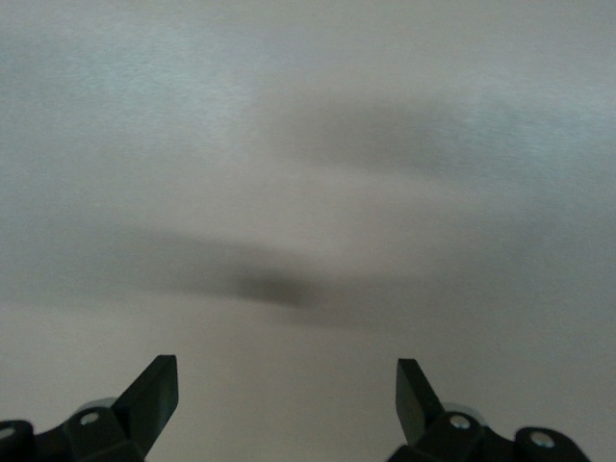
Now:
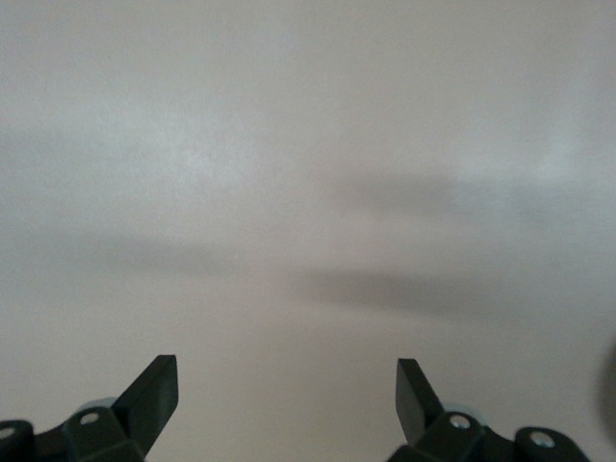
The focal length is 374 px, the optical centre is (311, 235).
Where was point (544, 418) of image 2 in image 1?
hidden
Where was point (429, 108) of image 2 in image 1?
out of view
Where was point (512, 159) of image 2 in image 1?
[533, 52]
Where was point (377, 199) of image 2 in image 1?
[306, 116]
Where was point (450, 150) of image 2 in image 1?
[430, 33]
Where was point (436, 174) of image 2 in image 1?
[404, 75]
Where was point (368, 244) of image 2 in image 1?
[291, 191]
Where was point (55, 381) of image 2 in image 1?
out of view
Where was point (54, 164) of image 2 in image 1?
out of view
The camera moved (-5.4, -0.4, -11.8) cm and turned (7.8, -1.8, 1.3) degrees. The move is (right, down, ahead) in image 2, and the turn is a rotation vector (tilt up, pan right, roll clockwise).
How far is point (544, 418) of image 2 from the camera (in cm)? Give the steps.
In image 1: hidden, so can't triangulate
Depth by eye ≈ 34.7 cm
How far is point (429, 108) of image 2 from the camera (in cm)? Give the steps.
In image 1: out of view, so can't triangulate
Depth by eye ≈ 30.2 cm
